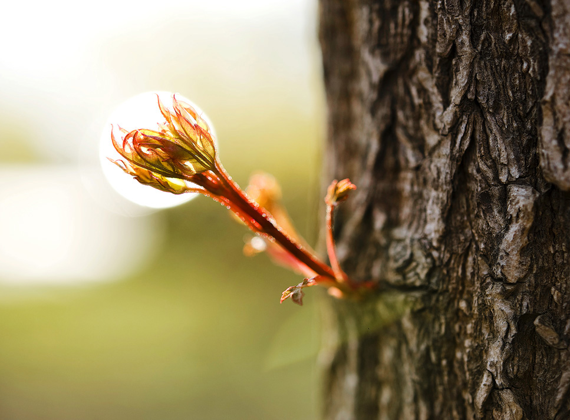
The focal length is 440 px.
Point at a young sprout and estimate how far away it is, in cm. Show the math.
Location: (206, 177)
Endpoints: (114, 127), (360, 286)
Apparent span = √((360 - 114)² + (286 - 127)²) = 293 px
Real span ≈ 6.2 cm
Distance = focal length × real span / apparent span = 440 × 6.2 / 293 = 9.3 cm
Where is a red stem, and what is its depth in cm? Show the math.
Location: (273, 227)
Endpoints: (216, 172), (335, 280)
Apparent span = √((335 - 216)² + (280 - 172)²) = 161 px
Real span ≈ 3.5 cm
Distance = focal length × real span / apparent span = 440 × 3.5 / 161 = 9.6 cm
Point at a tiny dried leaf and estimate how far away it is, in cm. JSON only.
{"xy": [297, 291], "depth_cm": 9.1}
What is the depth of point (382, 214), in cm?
11.9
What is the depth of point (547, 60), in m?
0.085
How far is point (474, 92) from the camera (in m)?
0.092
